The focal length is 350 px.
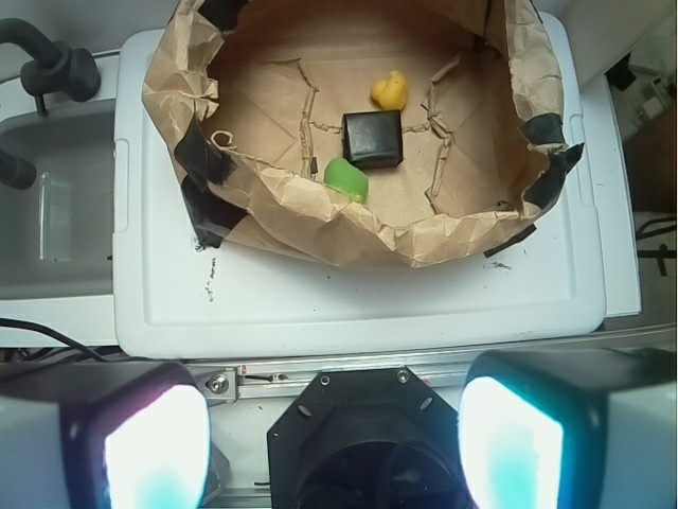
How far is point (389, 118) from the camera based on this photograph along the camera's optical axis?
28.2cm

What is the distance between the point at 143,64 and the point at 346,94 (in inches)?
7.55

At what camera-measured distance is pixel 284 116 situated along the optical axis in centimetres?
30.0

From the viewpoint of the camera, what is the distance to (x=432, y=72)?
30.3 centimetres

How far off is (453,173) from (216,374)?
265mm

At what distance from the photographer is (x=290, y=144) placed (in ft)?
0.979

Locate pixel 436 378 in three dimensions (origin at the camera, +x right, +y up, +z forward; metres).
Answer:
(0.096, -0.099, 0.290)

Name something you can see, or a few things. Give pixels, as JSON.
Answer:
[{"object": "grey tub", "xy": [54, 200]}, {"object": "white lid", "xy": [350, 308]}]

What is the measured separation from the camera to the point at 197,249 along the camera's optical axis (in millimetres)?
300

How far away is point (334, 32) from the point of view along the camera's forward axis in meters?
0.296

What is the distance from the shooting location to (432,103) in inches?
11.74

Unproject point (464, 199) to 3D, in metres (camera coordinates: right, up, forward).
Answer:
(0.120, 0.050, 0.292)

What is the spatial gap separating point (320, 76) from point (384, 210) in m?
0.131

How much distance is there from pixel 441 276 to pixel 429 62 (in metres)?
0.190

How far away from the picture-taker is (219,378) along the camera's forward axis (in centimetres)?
29.3
